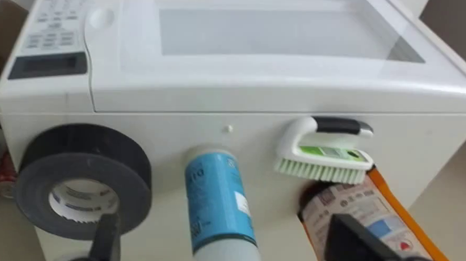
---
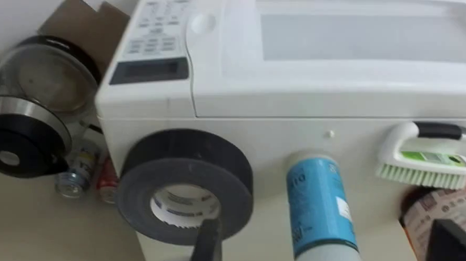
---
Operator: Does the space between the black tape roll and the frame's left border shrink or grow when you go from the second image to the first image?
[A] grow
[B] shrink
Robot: B
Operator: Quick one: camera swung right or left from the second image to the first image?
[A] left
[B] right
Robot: B
